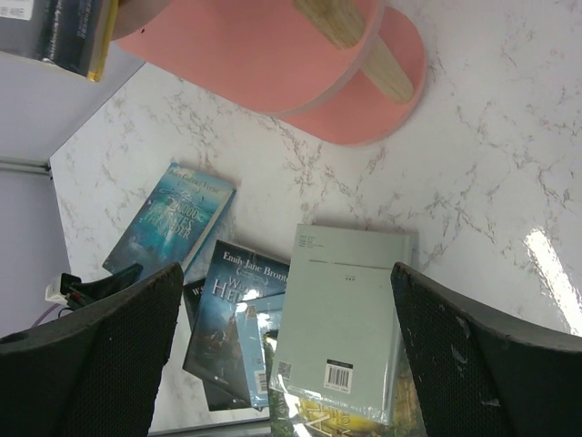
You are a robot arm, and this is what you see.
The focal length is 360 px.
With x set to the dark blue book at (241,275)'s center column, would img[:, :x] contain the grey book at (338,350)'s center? no
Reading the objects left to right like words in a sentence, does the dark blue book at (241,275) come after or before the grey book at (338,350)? before
